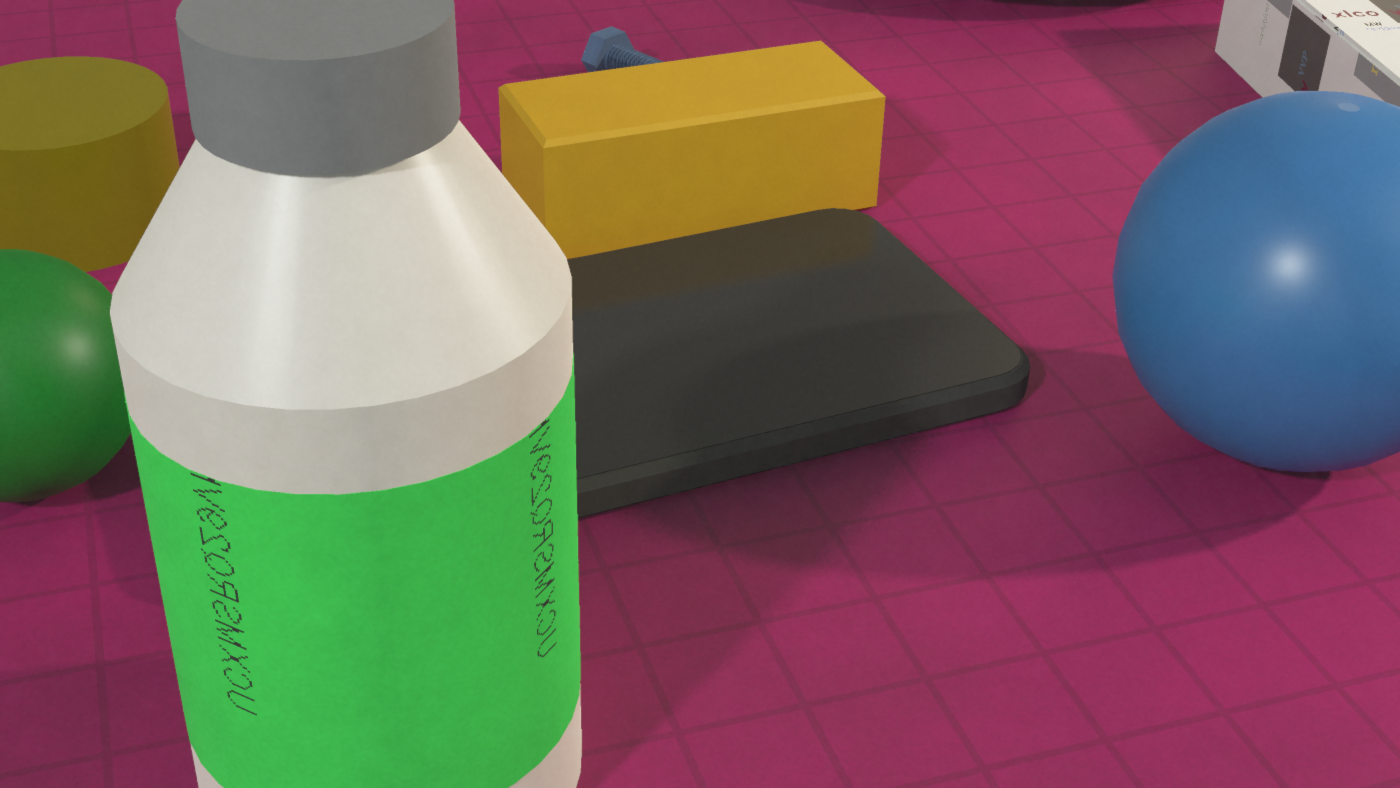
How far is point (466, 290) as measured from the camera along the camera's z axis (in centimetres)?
19.9

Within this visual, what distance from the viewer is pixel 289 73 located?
0.18 meters

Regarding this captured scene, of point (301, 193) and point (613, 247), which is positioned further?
point (613, 247)

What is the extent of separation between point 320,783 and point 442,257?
0.235ft

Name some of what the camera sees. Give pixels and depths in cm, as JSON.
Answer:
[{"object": "ball", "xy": [1272, 282], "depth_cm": 28.5}]

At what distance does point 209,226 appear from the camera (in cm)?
19.5

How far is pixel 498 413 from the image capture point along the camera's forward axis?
20.3cm

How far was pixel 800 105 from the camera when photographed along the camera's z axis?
1.262ft

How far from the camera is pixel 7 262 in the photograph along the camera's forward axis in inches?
11.51

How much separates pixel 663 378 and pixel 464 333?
0.439ft

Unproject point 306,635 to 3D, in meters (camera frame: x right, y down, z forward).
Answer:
(-0.046, 0.028, 0.210)

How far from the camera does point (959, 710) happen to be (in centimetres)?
27.0

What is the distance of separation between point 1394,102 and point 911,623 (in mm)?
197

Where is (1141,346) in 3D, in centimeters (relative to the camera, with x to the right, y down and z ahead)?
(7.6, -0.8, 30.9)

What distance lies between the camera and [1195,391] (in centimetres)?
30.1

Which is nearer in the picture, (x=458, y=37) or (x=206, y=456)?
(x=206, y=456)

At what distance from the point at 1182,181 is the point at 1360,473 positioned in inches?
2.66

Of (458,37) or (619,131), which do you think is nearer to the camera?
(619,131)
